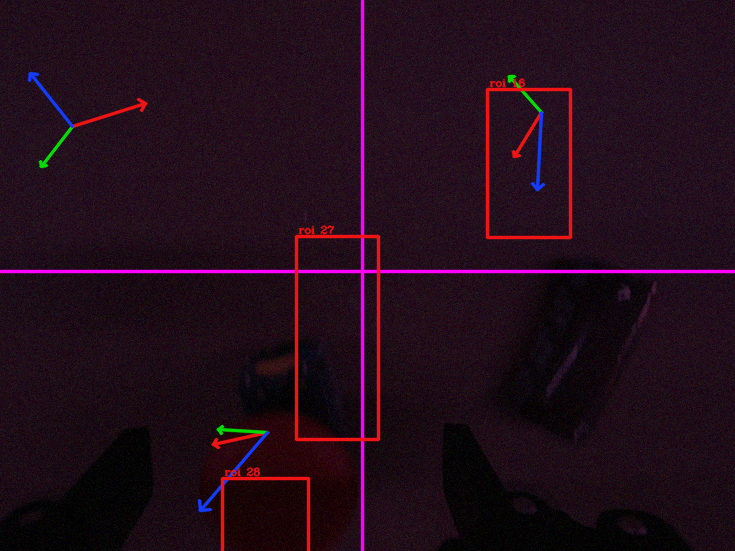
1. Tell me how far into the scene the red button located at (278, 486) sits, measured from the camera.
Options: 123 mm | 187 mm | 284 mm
123 mm
